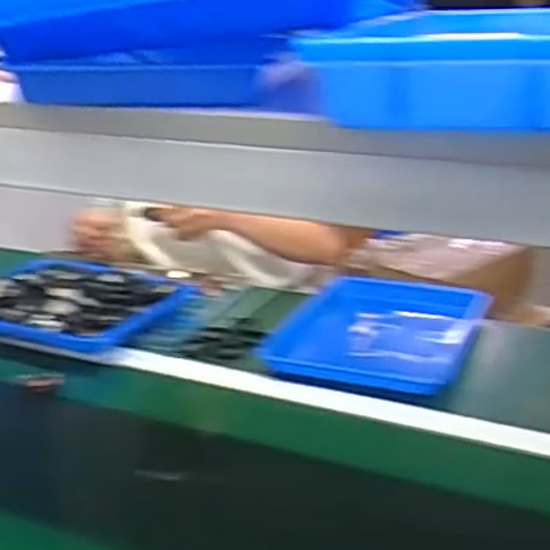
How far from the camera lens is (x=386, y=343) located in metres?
1.087

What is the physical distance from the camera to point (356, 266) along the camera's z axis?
260.9 centimetres

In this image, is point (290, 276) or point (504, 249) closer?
point (290, 276)

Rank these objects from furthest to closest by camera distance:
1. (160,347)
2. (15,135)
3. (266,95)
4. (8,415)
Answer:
1. (8,415)
2. (160,347)
3. (15,135)
4. (266,95)

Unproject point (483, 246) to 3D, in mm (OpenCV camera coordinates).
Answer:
(615, -84, 2397)

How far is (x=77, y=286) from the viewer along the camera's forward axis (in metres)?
1.178

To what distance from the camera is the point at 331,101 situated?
410mm

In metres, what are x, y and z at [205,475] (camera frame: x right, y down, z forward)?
(-0.097, 0.280, 1.167)

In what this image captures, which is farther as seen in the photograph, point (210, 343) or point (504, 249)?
point (504, 249)

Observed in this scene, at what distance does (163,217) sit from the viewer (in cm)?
126.3

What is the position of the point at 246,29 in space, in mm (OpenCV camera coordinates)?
(-15, -132, 436)

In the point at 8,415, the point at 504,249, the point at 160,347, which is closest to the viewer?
the point at 160,347

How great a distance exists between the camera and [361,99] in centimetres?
39.5

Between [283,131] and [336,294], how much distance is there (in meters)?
0.791

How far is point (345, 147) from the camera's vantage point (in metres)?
0.433

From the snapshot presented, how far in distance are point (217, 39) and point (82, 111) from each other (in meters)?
0.105

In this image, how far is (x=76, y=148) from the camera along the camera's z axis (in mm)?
542

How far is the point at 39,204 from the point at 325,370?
6.433 ft

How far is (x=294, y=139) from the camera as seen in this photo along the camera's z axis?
45.1cm

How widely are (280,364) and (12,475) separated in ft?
1.553

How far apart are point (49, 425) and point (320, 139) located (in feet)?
2.964

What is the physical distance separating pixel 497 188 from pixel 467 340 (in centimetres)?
64.2

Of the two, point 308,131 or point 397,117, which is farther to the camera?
point 308,131
